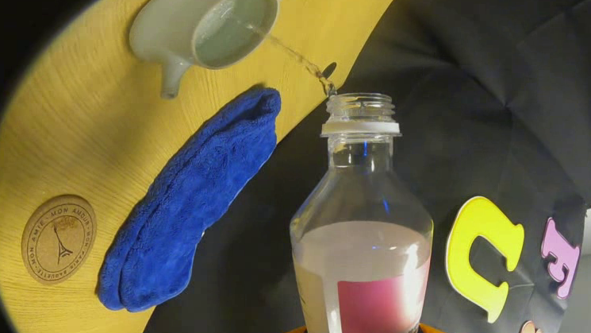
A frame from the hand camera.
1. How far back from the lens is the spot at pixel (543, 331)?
38 centimetres
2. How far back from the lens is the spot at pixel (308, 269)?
8 centimetres
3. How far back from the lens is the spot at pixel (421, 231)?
8 centimetres
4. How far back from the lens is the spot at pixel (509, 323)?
39 centimetres
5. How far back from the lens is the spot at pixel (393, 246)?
7 centimetres
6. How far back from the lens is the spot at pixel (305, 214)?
9 centimetres
